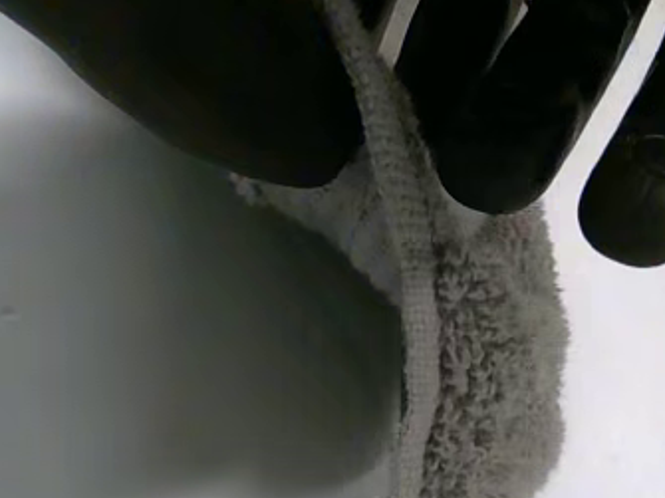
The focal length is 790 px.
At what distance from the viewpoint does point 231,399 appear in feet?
0.517

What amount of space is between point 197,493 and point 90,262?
0.157ft

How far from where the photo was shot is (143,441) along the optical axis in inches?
5.66

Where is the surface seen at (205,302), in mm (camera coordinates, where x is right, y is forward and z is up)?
(-26, 164, -11)

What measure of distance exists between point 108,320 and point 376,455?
0.065m

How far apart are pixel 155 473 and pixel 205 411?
0.016 m

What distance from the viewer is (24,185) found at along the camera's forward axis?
6.02 inches

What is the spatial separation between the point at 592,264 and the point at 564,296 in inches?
1.11

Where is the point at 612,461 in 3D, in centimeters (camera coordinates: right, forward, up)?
(8.3, 22.4, -6.3)

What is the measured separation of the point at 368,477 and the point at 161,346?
5.3 centimetres

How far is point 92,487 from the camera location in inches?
5.32

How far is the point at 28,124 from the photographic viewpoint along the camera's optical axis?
0.161 m

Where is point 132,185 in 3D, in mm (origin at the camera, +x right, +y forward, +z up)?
(-42, 167, 13)

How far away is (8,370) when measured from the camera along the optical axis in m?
0.136

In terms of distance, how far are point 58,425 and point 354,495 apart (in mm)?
63

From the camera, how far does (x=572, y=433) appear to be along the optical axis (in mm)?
219

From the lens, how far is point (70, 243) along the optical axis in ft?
0.501

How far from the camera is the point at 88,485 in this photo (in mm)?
135
